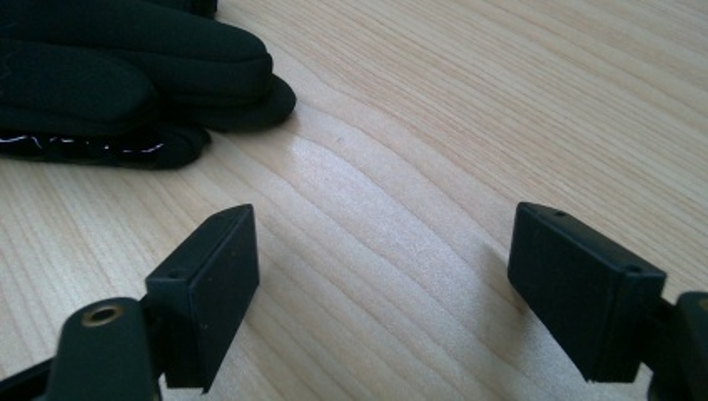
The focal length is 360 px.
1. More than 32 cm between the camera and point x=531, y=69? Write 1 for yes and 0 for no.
0
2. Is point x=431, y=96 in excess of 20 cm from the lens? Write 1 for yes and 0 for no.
0
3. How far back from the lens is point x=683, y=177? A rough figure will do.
Point x=683, y=177 sits about 12 cm away.
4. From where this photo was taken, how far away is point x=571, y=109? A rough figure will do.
Roughly 14 cm.
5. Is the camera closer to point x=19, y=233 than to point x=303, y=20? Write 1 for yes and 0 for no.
1
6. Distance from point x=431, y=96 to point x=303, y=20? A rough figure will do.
approx 7 cm
